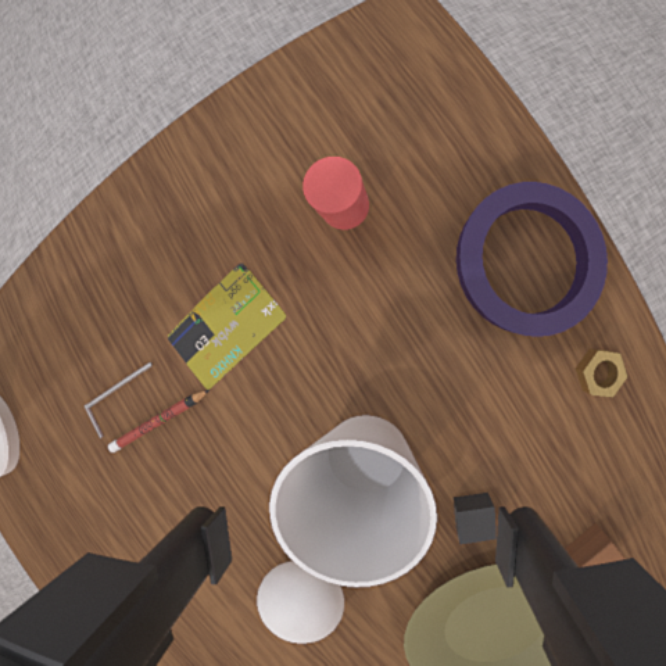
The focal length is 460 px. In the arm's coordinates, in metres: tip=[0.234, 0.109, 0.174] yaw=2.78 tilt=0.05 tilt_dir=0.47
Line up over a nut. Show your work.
Nut: at (611, 378)
Where the gripper would land: (377, 445)
Gap right in the image ≈ 0.170 m
Gap up in the image ≈ 0.018 m
Image right, in the arm's axes = (cos(yaw), sin(yaw)) = (cos(2.78), sin(2.78)) = (-0.935, 0.354)
Image up, in the arm's axes = (-sin(yaw), cos(yaw)) = (-0.354, -0.935)
Move = gap right × image right + gap up × image up = 0.170 × (-0.935, 0.354) + 0.018 × (-0.354, -0.935) = (-0.165, 0.043) m
Goal = tip + move = (0.234, 0.109) + (-0.165, 0.043) = (0.069, 0.152) m
Distance to move = √((-0.165)² + 0.043²) = 0.171 m
Lined up to begin with (within 0.02 m)? 0.171 ≥ 0.02, so no
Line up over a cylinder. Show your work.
Cylinder: at (336, 192)
Where the gripper would land: (377, 445)
Gap right in the image ≈ -0.023 m
Gap up in the image ≈ 0.141 m
Image right, in the arm's axes = (cos(yaw), sin(yaw)) = (cos(2.78), sin(2.78)) = (-0.935, 0.354)
Image up, in the arm's axes = (-sin(yaw), cos(yaw)) = (-0.354, -0.935)
Move = gap right × image right + gap up × image up = -0.023 × (-0.935, 0.354) + 0.141 × (-0.354, -0.935) = (-0.028, -0.140) m
Goal = tip + move = (0.234, 0.109) + (-0.028, -0.140) = (0.206, -0.031) m
Distance to move = √((-0.028)² + (-0.140)²) = 0.143 m
Lined up to begin with (within 0.02 m)? 0.143 ≥ 0.02, so no
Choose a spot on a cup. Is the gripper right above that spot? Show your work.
Cup: at (354, 505)
Where the gripper would land: (377, 445)
Gap right in the image ≈ -0.021 m
Gap up in the image ≈ -0.065 m
Image right, in the arm's axes = (cos(yaw), sin(yaw)) = (cos(2.78), sin(2.78)) = (-0.935, 0.354)
Image up, in the arm's axes = (-sin(yaw), cos(yaw)) = (-0.354, -0.935)
Move = gap right × image right + gap up × image up = -0.021 × (-0.935, 0.354) + (-0.065) × (-0.354, -0.935) = (0.043, 0.053) m
Goal = tip + move = (0.234, 0.109) + (0.043, 0.053) = (0.277, 0.162) m
Distance to move = √(0.043² + 0.053²) = 0.068 m
Lined up (within 0.02 m)? 0.068 ≥ 0.02, so no
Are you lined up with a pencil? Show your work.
Pencil: at (157, 421)
Where the gripper would land: (377, 445)
Gap right in the image ≈ -0.180 m
Gap up in the image ≈ -0.011 m, after correcting for the viewing angle (in raw pixels, the point is above the landing spot)
Image right, in the arm's axes = (cos(yaw), sin(yaw)) = (cos(2.78), sin(2.78)) = (-0.935, 0.354)
Image up, in the arm's axes = (-sin(yaw), cos(yaw)) = (-0.354, -0.935)
Move = gap right × image right + gap up × image up = -0.180 × (-0.935, 0.354) + (-0.011) × (-0.354, -0.935) = (0.172, -0.053) m
Goal = tip + move = (0.234, 0.109) + (0.172, -0.053) = (0.406, 0.056) m
Distance to move = √(0.172² + (-0.053)²) = 0.180 m
Lined up (within 0.02 m)? 0.180 ≥ 0.02, so no
